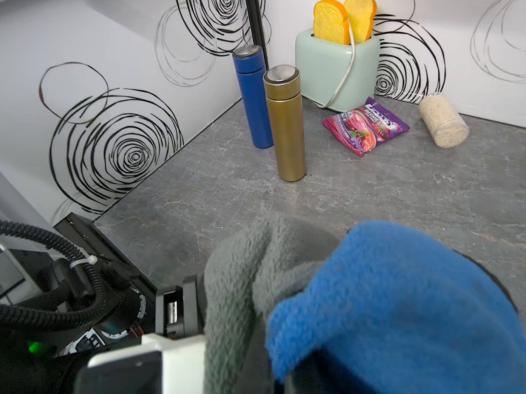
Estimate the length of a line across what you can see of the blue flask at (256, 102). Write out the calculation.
True size ~ 22.4 cm
Opposite edges: (245, 45), (266, 147)
Size in the image = sqrt((266 - 245)**2 + (147 - 45)**2) = 104 px
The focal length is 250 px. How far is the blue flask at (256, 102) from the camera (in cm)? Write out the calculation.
Depth = focal length * true size / size in the image = 250 * 22.4 / 104 = 53.8 cm
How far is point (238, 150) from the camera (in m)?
0.662
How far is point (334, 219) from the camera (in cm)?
49.4
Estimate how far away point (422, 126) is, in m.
0.633
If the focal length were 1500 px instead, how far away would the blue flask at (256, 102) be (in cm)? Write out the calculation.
Depth = focal length * true size / size in the image = 1500 * 22.4 / 104 = 323.1 cm
